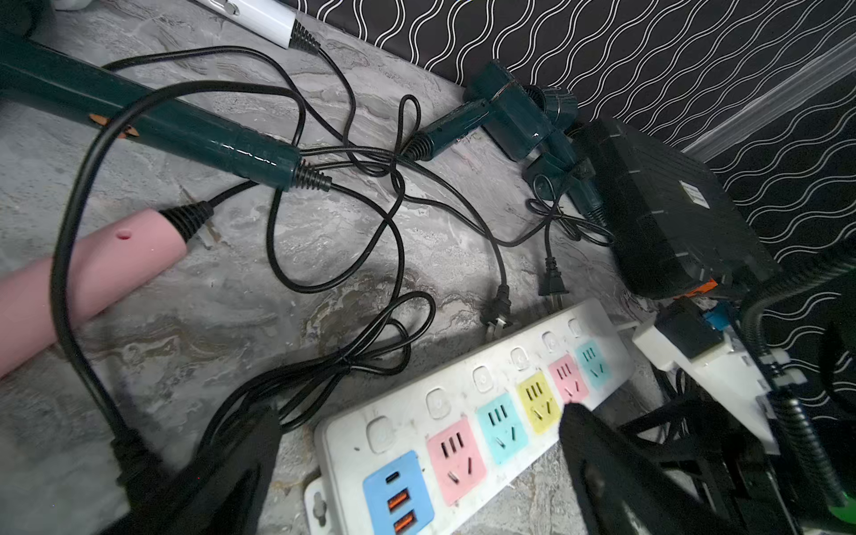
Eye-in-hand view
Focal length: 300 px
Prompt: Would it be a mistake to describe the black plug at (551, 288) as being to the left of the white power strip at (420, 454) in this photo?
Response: yes

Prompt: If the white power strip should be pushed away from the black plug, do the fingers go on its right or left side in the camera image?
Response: right

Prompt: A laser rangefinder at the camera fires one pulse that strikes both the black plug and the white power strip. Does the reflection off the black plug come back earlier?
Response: no

